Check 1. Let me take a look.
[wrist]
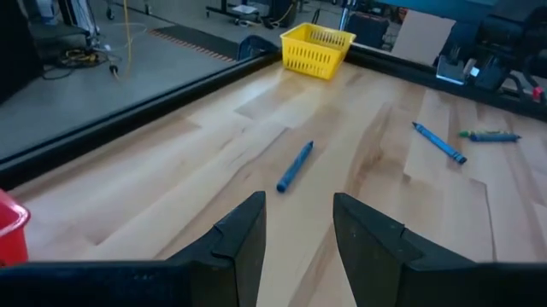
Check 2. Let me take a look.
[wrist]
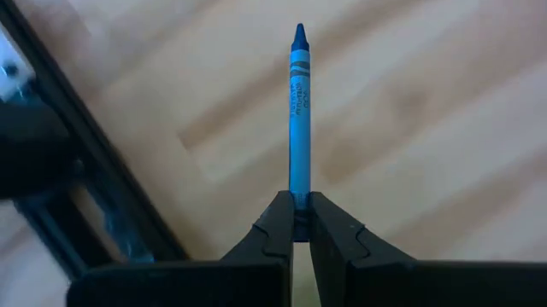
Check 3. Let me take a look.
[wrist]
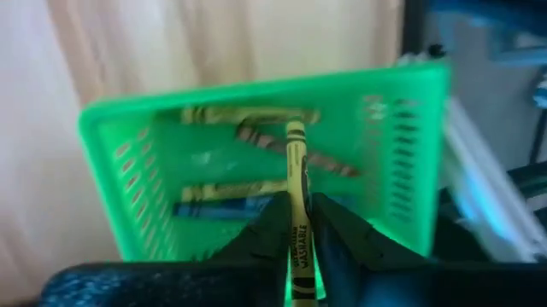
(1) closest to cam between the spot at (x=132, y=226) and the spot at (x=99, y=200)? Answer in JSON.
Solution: {"answer": "spot at (x=132, y=226)"}
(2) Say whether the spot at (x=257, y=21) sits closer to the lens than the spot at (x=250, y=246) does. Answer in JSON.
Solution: {"answer": false}
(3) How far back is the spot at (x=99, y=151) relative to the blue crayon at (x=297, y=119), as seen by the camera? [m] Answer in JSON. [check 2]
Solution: {"answer_m": 0.079}
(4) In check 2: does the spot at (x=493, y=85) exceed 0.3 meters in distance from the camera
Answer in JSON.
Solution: {"answer": false}
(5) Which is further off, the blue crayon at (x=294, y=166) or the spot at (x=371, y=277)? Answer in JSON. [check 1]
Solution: {"answer": "blue crayon at (x=294, y=166)"}
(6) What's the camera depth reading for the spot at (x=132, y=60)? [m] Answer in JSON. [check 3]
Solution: {"answer_m": 0.142}
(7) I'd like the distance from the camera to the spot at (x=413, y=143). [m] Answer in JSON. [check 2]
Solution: {"answer_m": 0.173}
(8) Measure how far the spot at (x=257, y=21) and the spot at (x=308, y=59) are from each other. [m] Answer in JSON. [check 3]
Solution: {"answer_m": 0.038}
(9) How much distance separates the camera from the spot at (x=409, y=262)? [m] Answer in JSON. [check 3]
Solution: {"answer_m": 0.057}
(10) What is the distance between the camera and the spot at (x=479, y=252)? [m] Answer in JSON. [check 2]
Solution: {"answer_m": 0.178}
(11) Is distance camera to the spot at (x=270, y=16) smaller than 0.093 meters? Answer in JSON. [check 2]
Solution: {"answer": false}
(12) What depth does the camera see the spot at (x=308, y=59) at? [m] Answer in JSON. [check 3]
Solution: {"answer_m": 0.171}
